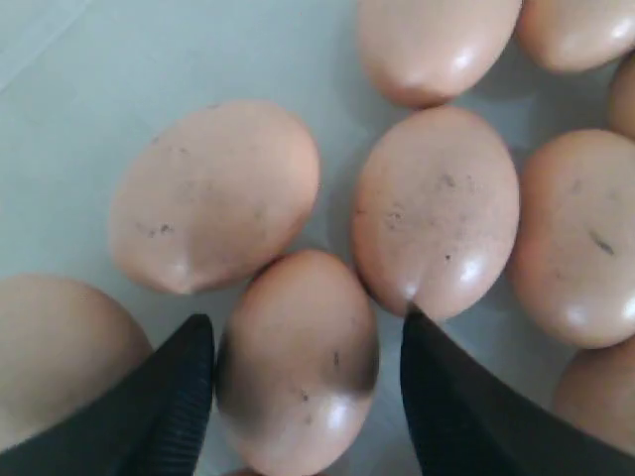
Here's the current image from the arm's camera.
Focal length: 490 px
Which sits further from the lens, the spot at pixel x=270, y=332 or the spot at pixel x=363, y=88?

spot at pixel x=363, y=88

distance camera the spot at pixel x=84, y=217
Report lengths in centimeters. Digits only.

14.9

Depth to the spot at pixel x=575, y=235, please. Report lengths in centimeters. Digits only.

11.7

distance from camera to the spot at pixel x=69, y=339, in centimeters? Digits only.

10.8

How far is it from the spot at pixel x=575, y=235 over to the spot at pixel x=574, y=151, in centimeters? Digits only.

2.2

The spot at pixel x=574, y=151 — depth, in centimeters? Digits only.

12.3

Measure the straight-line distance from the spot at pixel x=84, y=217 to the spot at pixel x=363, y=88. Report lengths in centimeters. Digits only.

9.5

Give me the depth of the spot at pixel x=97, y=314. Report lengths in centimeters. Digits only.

11.2

